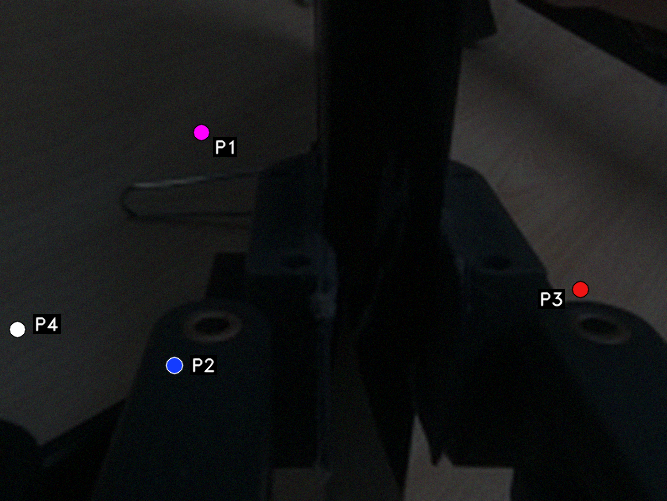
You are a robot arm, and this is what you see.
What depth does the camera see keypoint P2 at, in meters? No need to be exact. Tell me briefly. The camera sees keypoint P2 at a depth of 0.07 m.
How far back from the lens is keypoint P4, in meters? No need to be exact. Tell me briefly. The camera sees keypoint P4 at a depth of 0.21 m.
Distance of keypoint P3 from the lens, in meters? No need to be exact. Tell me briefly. Keypoint P3 sits 0.31 m from the camera.
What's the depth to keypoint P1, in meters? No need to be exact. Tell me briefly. Keypoint P1 sits 0.30 m from the camera.
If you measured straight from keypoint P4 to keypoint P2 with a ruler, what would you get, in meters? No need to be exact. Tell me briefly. Keypoint P2 lies at a distance from keypoint P4 of about 0.16 m.
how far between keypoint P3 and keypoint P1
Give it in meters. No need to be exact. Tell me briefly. Keypoint P3 and keypoint P1 sit about 0.17 m from each other.
